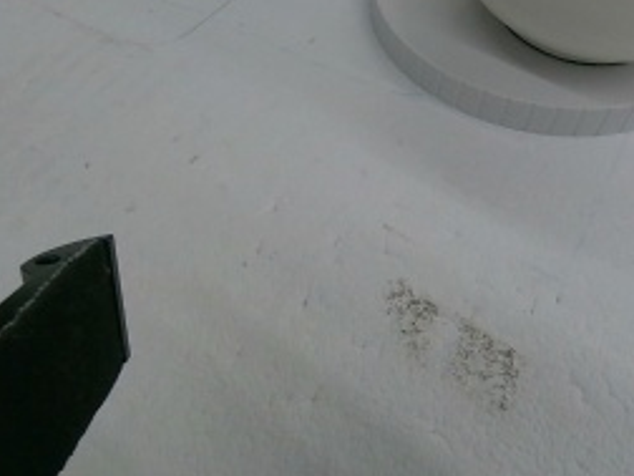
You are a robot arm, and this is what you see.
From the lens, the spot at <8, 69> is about 26.0 centimeters away.
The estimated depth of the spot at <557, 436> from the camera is 16.3 centimeters.
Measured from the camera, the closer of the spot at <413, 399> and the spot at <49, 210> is the spot at <413, 399>.
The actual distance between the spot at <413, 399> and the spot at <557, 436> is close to 4.4 centimeters.
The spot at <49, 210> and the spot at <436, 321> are 15.3 centimeters apart.
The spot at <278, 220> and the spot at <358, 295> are 4.3 centimeters apart.
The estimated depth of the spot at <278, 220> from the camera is 20.8 centimeters.
